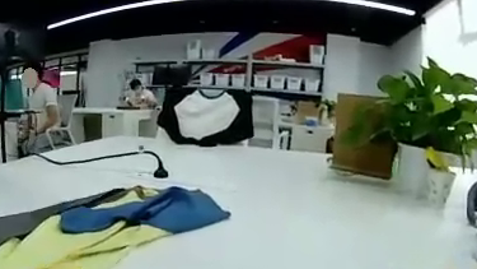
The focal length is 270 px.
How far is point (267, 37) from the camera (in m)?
5.15
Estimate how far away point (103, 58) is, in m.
5.85
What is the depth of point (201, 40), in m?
5.38
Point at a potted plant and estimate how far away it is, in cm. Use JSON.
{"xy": [430, 111], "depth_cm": 51.1}
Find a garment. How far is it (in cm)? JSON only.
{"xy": [193, 117], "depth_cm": 127.5}
